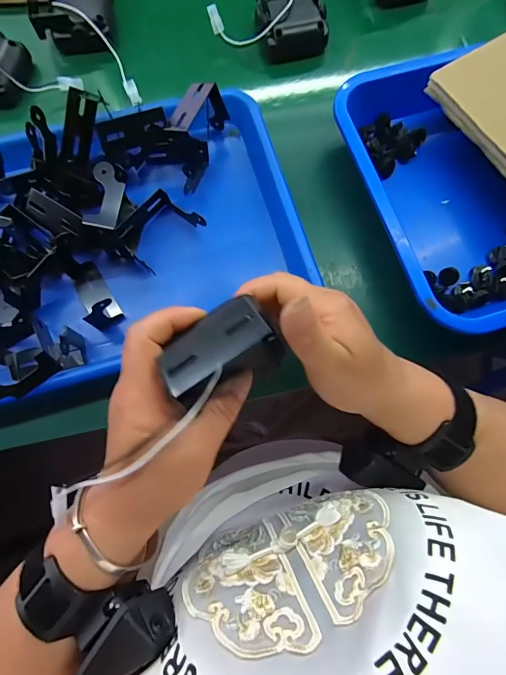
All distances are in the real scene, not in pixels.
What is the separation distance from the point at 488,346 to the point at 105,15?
2.822 ft

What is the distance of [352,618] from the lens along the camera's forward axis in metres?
0.190

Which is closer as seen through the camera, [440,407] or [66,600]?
[66,600]

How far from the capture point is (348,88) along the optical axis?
34.6 cm

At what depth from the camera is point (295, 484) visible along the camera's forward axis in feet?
1.035

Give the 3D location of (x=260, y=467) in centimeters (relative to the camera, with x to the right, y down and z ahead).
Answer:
(0.8, 14.9, 43.2)

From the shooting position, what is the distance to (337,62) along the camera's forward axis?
0.434 meters

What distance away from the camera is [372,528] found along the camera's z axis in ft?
0.735

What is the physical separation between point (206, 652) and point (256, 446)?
12.91 inches

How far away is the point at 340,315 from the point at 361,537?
0.129 m

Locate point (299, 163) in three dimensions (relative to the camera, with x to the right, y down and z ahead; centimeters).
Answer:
(5.1, -19.2, 41.3)

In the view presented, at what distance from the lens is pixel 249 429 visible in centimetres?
50.1

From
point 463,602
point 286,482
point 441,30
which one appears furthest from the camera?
point 441,30

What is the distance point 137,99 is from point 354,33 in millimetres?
277

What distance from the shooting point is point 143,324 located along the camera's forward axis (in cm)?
19.9

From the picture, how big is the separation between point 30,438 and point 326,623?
28.4 cm

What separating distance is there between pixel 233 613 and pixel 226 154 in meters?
0.382

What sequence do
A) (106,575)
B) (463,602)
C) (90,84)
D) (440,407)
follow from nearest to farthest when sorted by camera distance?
1. (463,602)
2. (106,575)
3. (440,407)
4. (90,84)

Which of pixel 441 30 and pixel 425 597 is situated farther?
pixel 441 30

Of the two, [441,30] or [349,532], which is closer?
[349,532]

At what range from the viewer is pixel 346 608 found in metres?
0.194

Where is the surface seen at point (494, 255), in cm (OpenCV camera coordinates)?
(22.3, -7.6, 35.3)

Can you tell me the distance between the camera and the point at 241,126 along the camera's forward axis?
14.88 inches
